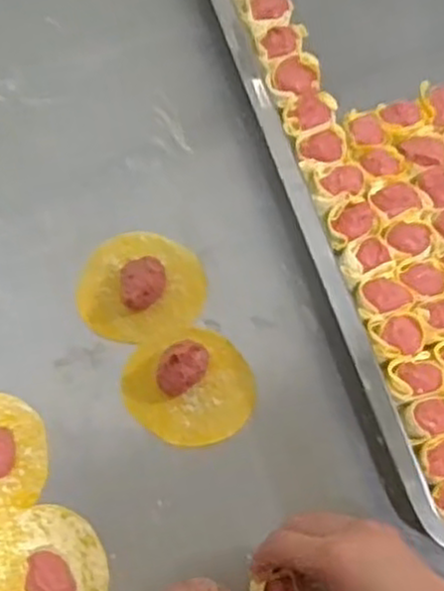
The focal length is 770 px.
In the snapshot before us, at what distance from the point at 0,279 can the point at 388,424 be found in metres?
0.289

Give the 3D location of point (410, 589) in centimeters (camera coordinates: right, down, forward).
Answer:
(9.6, 14.8, 37.1)

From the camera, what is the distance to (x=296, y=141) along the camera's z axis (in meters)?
0.542

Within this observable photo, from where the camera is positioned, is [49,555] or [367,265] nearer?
[49,555]

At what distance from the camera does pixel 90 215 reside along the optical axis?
0.564 meters

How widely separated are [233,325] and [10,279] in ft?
0.534

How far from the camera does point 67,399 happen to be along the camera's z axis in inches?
19.96

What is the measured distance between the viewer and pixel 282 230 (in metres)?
0.567

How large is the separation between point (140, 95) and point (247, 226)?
0.439 ft

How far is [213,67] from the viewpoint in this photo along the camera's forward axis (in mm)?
621

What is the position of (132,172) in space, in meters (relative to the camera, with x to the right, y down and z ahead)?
(-0.066, -0.087, 0.580)

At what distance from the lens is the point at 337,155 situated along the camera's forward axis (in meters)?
0.538

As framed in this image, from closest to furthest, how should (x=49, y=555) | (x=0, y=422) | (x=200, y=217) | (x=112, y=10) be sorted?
1. (x=49, y=555)
2. (x=0, y=422)
3. (x=200, y=217)
4. (x=112, y=10)

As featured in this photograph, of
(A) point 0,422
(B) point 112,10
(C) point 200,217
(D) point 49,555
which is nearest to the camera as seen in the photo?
(D) point 49,555

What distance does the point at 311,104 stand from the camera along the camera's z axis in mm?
554

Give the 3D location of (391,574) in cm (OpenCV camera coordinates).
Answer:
(8.7, 14.2, 37.5)

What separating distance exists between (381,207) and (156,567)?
27.8 centimetres

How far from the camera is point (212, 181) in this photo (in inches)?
22.79

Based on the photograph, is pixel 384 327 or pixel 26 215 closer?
pixel 384 327

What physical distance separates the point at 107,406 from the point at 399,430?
190mm

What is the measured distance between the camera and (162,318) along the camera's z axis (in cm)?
52.7

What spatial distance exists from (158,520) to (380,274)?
0.705 feet

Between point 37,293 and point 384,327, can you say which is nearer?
point 384,327
